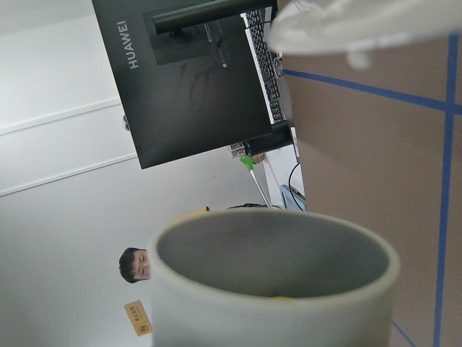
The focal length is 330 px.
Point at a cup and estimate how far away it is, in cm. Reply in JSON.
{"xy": [250, 277], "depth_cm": 15.3}
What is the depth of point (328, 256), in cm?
15.2
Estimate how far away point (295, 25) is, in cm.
58.2
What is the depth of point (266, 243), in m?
0.159
